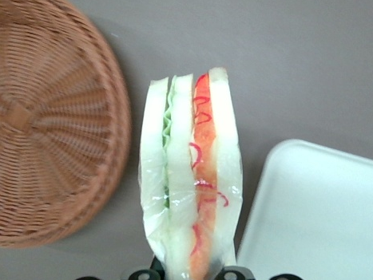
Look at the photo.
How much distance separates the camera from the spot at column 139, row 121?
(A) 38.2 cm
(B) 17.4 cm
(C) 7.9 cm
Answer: A
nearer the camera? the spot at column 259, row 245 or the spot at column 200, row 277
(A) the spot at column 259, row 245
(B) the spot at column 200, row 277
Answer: B
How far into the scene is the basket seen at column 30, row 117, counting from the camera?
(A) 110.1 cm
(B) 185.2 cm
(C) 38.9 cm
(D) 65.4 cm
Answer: C
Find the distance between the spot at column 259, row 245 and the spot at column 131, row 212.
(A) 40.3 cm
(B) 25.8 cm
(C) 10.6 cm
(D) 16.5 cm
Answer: D
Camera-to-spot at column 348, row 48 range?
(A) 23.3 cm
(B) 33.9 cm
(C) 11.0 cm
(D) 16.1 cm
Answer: B
